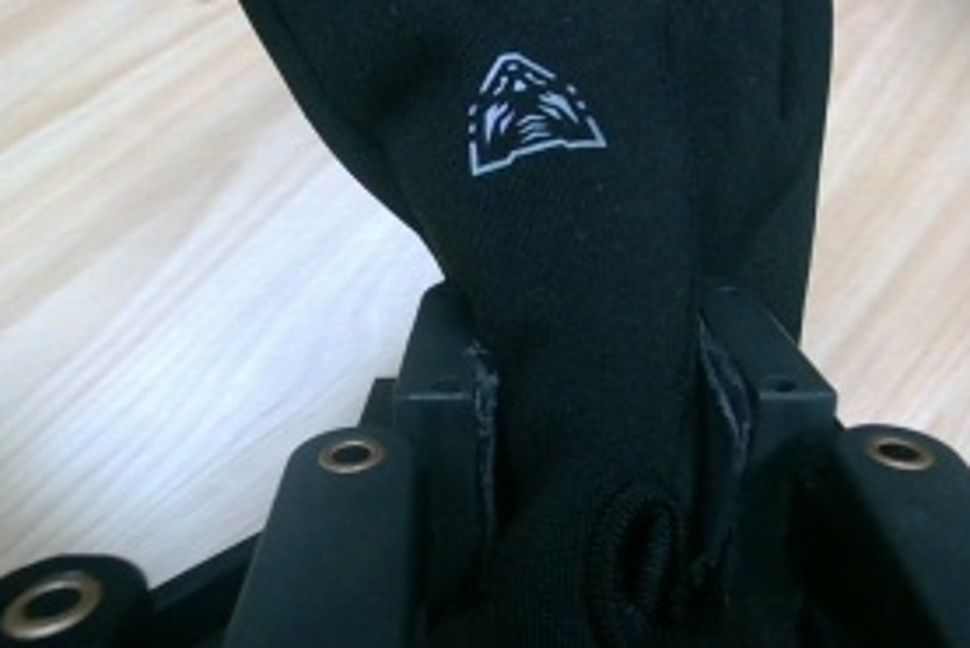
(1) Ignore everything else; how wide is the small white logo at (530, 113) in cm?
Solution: 1.5
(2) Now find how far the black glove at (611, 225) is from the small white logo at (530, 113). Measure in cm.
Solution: 1.8
